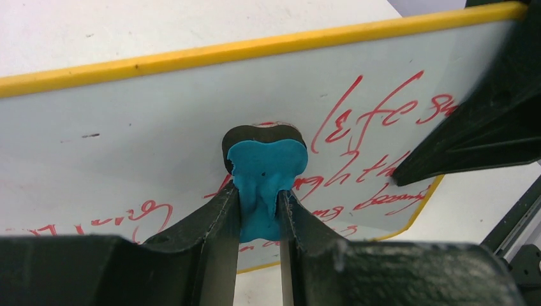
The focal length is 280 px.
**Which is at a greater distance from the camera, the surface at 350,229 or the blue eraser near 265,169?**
The surface at 350,229

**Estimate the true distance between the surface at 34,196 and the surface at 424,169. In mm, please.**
About 215 millimeters

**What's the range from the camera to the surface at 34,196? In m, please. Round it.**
About 0.13 meters

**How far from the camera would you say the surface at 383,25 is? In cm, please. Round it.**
About 11 centimeters

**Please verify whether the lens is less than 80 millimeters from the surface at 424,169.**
No

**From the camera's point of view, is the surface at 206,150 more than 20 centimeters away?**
No

